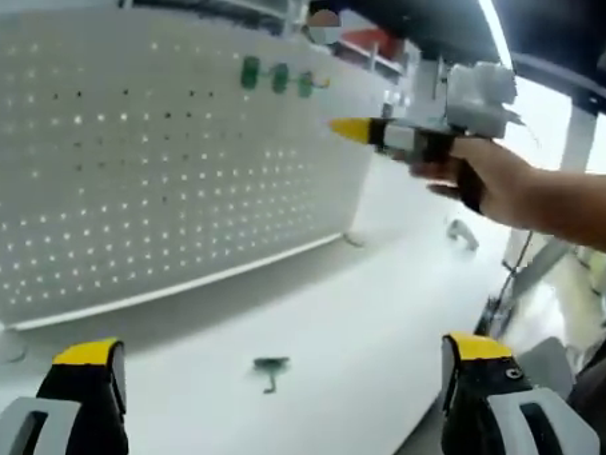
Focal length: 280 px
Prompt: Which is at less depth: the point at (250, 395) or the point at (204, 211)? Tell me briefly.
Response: The point at (250, 395), I think.

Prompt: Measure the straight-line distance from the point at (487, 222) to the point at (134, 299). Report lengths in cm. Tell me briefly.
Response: roughly 126.6 centimeters

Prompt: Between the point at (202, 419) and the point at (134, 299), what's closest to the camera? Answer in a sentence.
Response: That's the point at (202, 419).

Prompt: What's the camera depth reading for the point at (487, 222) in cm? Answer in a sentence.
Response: That's 104.9 centimeters.

